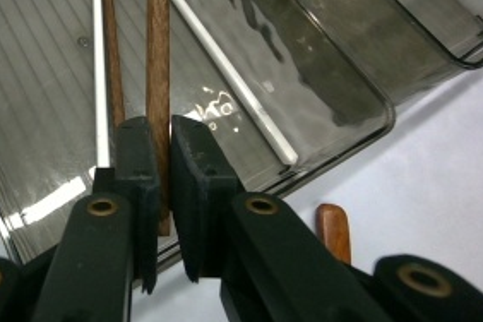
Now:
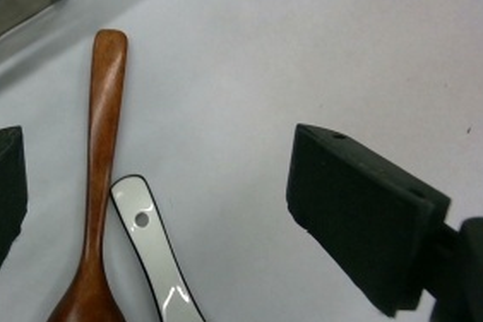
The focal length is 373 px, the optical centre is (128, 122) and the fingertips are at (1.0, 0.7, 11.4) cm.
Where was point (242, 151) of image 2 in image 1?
out of view
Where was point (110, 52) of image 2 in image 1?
[337, 224]
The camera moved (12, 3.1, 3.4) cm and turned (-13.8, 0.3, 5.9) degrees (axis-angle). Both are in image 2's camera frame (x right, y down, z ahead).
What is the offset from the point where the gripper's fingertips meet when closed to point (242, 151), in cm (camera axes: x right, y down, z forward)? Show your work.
Match in image 1: out of view, so can't triangulate
Estimated depth ≈ 17.9 cm
Right of the camera = (x - centre x) · depth / focal length = (242 - 128) · 17.9 / 373 = 5.5 cm
Down from the camera = (y - centre y) · depth / focal length = (151 - 122) · 17.9 / 373 = 1.4 cm
From the fingertips = (right, down, depth) - fingertips = (5.5, 1.4, 17.9) - (1.0, 0.7, 11.4) = (4.5, 0.7, 6.5) cm
Would closing now pinch that exact spot? no
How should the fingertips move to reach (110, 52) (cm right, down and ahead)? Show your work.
Match in image 1: (337, 224)
Lens distortion: small
Corrected for the turn = (337, 224) rotated by (13.8, -0.3, -5.9) degrees = (333, 111)
Shift in x = 333 - 110 = 223 px
Pixels from centre = 333 - 128 = 205 px
Depth = (focal length · move right - pixels from centre · move ahead) / shift = (373 · 12 - 205 · 3.4) / 223 = (4476 - 697) / 223 = 3779 / 223 = 16.9 cm
Right of the camera = (x - centre x) · depth / focal length = (110 - 128) · 16.9 / 373 = -0.8 cm
Down from the camera = (y - centre y) · depth / focal length = (52 - 122) · 16.9 / 373 = -3.2 cm
From the fingertips = (right, down, depth) - fingertips = (-0.8, -3.2, 16.9) - (1.0, 0.7, 11.4) = (-1.8, -3.9, 5.5) cm
Would closing now pinch that exact spot? no
